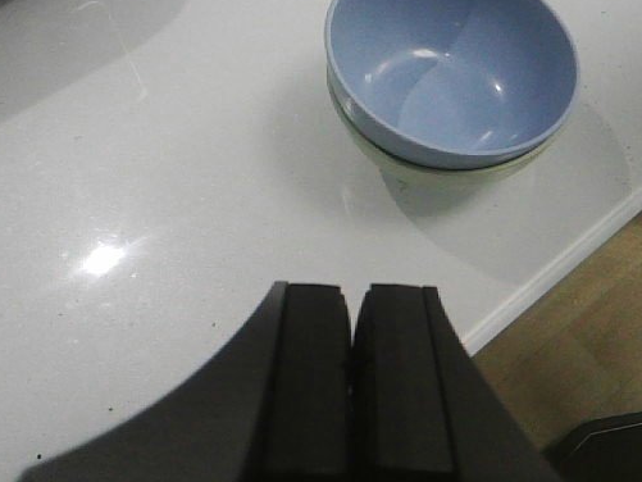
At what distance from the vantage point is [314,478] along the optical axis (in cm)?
7.3

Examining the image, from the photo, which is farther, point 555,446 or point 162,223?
point 555,446

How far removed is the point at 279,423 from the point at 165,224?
30.2cm

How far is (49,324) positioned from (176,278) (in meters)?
0.069

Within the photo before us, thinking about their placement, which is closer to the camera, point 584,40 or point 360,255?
point 360,255

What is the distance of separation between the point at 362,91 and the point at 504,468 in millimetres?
302

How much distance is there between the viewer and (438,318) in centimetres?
10.6

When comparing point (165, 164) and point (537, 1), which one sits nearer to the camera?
point (537, 1)

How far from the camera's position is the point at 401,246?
351mm

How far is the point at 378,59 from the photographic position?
362 mm

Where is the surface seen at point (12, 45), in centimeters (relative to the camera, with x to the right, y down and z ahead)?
(-21.0, -13.4, 43.4)

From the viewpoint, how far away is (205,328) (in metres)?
0.343

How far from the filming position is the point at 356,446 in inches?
3.12

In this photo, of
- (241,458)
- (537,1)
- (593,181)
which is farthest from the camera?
(593,181)

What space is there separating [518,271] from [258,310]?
0.261 m

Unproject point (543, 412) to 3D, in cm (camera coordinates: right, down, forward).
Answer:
(37.5, 28.6, 107.0)

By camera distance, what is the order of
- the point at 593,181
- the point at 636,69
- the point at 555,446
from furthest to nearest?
the point at 555,446
the point at 636,69
the point at 593,181

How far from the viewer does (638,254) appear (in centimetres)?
115.8

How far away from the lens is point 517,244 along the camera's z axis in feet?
1.134

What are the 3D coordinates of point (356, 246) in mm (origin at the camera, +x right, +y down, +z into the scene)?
(20, 3, 353)

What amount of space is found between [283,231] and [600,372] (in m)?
0.913

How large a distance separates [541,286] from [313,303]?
0.257 meters

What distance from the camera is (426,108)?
0.360m
